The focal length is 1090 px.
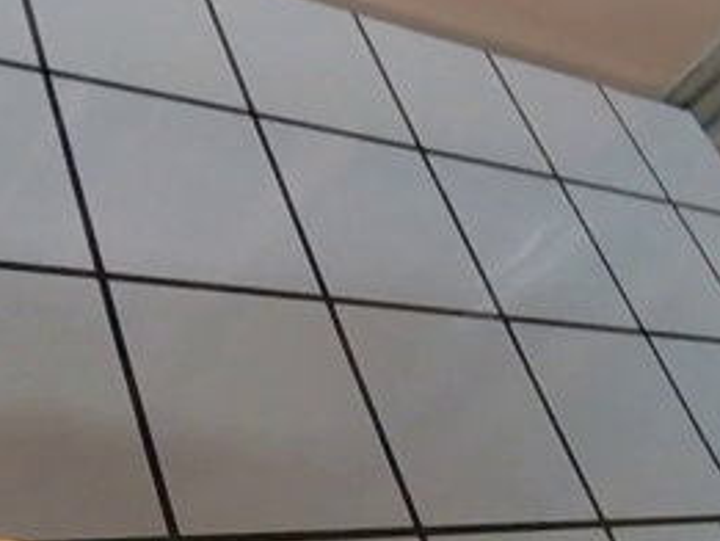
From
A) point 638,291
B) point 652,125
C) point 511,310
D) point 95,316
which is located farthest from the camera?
point 652,125

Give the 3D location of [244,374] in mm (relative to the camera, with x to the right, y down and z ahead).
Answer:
(-40, 36, 378)

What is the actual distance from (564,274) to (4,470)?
32.8cm

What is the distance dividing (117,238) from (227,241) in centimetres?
5.1

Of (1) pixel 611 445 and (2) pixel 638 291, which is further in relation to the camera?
(2) pixel 638 291

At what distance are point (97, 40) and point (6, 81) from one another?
0.060 m

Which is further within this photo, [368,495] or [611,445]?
[611,445]

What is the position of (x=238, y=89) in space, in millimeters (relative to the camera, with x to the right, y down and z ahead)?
(-54, -79, 488)

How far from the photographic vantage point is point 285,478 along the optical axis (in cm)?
35.9

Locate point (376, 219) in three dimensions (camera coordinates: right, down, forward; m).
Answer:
(0.006, -0.022, 0.488)

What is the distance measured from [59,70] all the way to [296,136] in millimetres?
114

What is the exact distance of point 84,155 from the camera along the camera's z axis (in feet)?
1.313

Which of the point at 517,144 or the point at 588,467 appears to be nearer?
the point at 588,467

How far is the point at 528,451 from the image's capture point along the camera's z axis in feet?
1.467

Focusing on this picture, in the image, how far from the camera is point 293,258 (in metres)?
0.435

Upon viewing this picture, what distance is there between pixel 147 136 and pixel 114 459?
0.155 m

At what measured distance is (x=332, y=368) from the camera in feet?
1.338

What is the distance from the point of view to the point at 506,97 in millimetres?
641

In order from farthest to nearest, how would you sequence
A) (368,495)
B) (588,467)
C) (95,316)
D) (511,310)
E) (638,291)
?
(638,291)
(511,310)
(588,467)
(368,495)
(95,316)

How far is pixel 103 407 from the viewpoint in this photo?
332 mm

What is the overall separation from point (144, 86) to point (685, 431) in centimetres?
29.0

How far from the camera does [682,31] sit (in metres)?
0.786

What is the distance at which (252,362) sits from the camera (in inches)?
15.13
